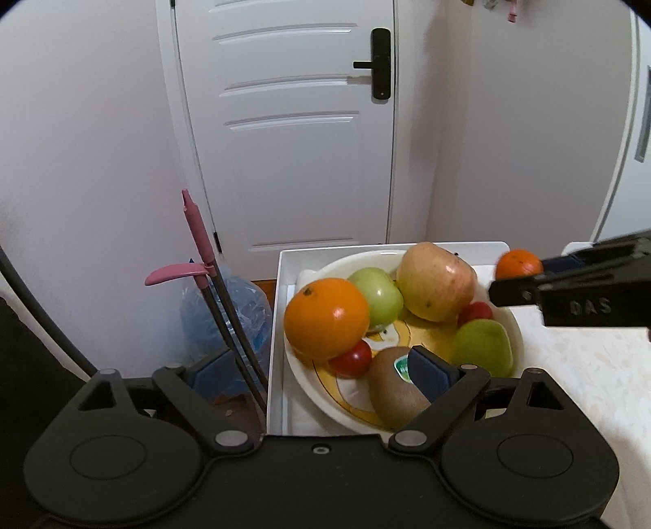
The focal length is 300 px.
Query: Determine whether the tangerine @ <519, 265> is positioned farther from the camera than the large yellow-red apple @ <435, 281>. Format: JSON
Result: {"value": false}
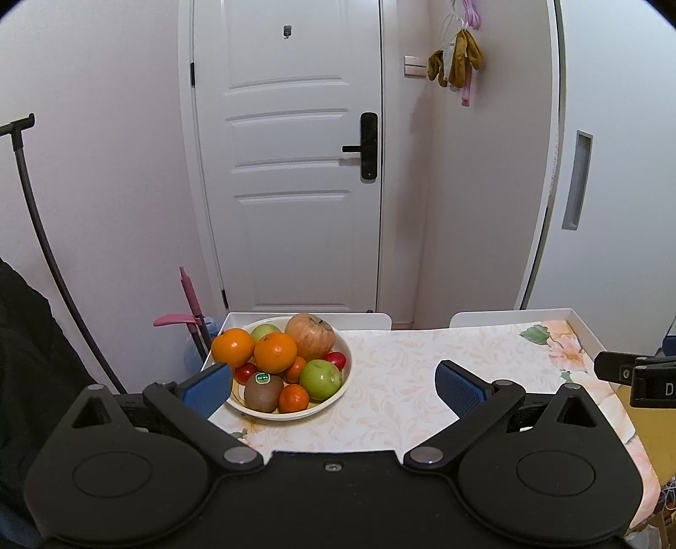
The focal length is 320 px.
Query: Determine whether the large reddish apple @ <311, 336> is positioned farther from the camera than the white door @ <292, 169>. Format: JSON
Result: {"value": false}
